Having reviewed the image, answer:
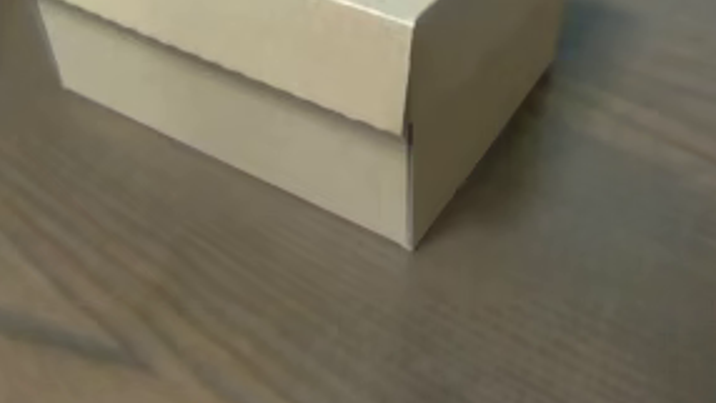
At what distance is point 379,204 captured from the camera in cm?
29.9

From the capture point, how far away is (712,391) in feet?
0.87

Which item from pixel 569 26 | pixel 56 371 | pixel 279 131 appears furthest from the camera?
pixel 569 26

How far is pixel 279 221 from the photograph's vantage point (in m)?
0.32

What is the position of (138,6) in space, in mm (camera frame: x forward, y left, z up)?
(288, 80, 71)

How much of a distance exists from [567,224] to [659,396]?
7.3 centimetres

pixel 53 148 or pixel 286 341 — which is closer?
pixel 286 341

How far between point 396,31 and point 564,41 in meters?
0.19

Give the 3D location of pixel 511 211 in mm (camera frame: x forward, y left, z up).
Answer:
(318, -59, -3)

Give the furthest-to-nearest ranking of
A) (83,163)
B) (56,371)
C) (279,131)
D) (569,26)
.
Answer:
(569,26) > (83,163) > (279,131) > (56,371)

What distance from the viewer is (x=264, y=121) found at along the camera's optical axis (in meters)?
0.30

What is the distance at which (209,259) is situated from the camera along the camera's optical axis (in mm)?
308

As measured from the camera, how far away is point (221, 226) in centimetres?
31.8

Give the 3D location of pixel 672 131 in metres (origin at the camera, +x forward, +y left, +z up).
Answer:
(0.346, -0.132, 0.030)

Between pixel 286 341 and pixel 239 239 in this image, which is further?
pixel 239 239

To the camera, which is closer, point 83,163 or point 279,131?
point 279,131

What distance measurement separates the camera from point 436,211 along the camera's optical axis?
31.4cm

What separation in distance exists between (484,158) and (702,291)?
0.10 meters

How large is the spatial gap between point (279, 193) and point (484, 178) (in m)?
0.08

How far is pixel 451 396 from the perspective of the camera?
0.27 metres

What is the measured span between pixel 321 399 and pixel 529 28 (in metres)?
0.17

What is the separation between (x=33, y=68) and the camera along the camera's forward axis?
0.39 meters

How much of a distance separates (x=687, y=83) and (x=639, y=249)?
104 millimetres
